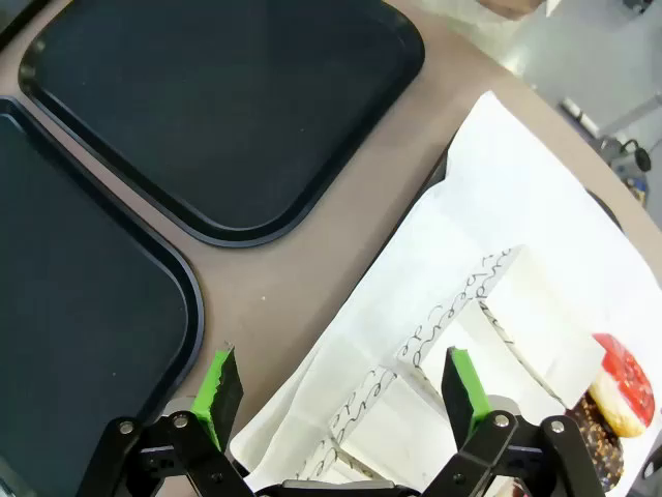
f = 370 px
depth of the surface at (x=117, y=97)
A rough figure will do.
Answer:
27cm
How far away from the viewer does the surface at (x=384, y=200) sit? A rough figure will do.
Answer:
28cm
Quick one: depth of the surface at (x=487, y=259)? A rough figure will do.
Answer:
26cm
